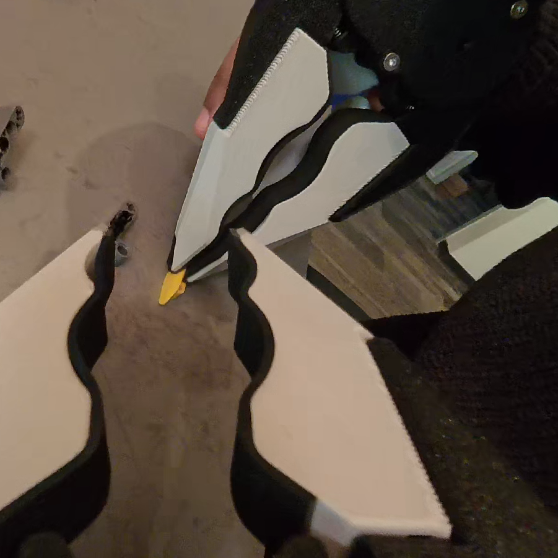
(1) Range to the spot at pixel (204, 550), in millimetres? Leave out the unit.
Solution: 167
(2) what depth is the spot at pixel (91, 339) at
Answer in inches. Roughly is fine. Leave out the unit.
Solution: 3
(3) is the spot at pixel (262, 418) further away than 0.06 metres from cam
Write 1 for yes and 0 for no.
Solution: 1
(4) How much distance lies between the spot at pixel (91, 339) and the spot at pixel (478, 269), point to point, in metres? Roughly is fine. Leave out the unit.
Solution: 3.45
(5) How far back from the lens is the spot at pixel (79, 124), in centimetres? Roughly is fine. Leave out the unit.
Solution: 22
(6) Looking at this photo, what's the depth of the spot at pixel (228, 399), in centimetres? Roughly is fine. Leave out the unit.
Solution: 21
